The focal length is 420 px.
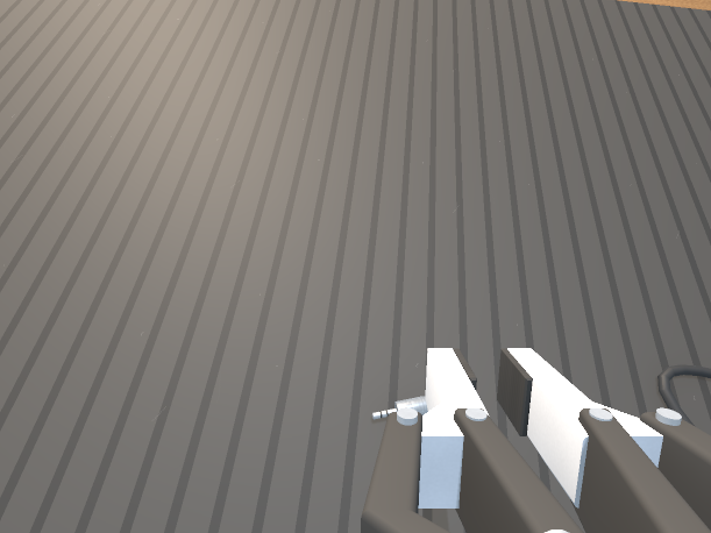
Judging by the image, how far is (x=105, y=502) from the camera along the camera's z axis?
21.3 cm

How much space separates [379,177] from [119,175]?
19.8cm

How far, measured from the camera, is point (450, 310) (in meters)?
0.274

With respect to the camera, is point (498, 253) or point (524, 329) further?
point (498, 253)

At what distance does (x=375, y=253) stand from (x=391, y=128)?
4.99 inches

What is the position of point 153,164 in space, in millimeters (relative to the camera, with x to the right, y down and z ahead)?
(-156, -79, 325)

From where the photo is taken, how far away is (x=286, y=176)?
325mm

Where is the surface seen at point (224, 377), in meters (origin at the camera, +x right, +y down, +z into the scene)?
(-0.076, 0.065, 0.246)

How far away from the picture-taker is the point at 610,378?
10.09 inches

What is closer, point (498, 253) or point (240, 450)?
point (240, 450)

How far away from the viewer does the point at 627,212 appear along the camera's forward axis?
323 mm

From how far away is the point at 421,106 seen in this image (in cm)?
37.3

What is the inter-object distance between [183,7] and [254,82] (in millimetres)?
143

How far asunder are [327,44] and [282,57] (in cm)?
4.9

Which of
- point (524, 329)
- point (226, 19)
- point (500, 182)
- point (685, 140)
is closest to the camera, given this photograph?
point (524, 329)

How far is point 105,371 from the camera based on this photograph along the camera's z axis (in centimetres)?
24.5

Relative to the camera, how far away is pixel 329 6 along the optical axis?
1.467ft
